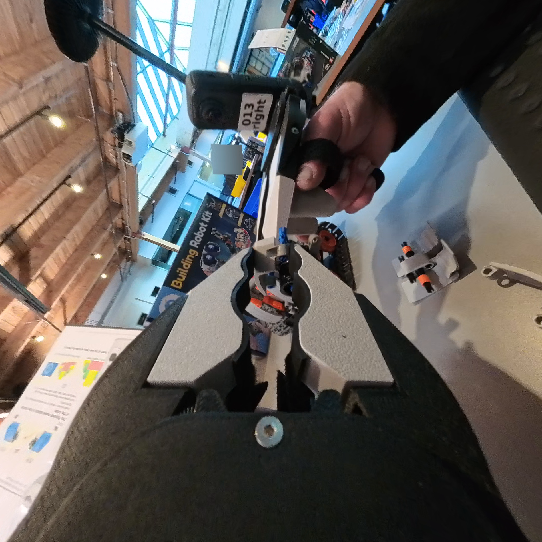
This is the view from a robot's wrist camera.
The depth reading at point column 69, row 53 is 117.5 cm.
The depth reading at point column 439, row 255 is 19.1 cm.
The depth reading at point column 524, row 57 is 17.8 cm.
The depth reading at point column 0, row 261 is 331.6 cm.
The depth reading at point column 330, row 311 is 8.5 cm.
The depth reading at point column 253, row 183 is 285.8 cm.
